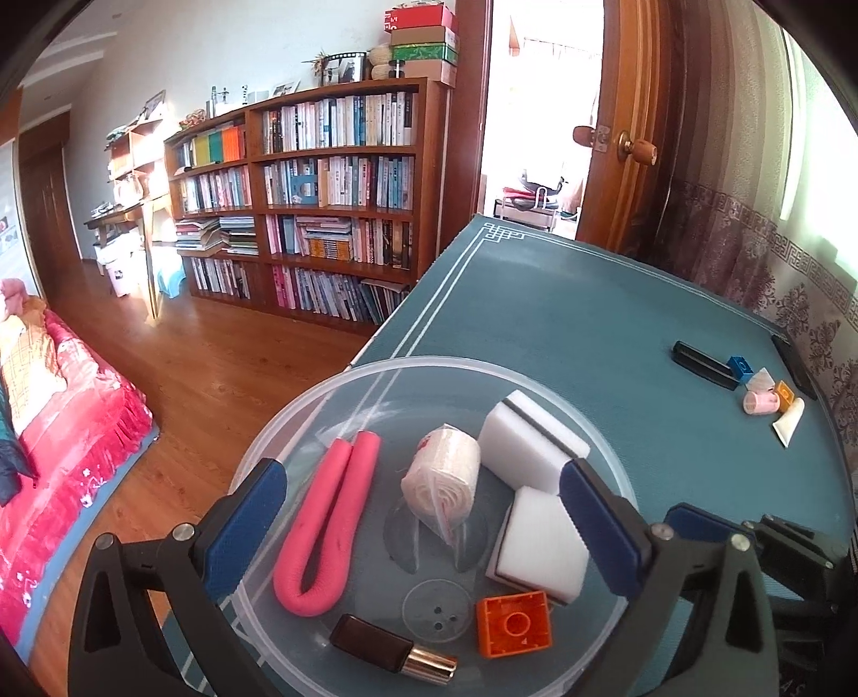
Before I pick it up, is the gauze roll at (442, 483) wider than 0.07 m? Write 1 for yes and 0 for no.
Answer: 0
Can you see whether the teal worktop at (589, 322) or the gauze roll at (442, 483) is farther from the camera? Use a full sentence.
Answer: Of the teal worktop at (589, 322) and the gauze roll at (442, 483), the more distant from the viewpoint is the teal worktop.
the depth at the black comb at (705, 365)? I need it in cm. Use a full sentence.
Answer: The camera sees the black comb at (705, 365) at a depth of 27.0 cm.
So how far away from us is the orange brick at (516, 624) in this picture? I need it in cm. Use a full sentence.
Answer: From the viewpoint of this photo, the orange brick at (516, 624) is 11.7 cm away.
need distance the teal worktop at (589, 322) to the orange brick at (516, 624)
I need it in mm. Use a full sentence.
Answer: A string stretched from the teal worktop at (589, 322) to the orange brick at (516, 624) would measure 313 mm.
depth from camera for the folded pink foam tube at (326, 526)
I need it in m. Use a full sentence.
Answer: Relative to the camera, the folded pink foam tube at (326, 526) sits at a depth of 0.164 m.
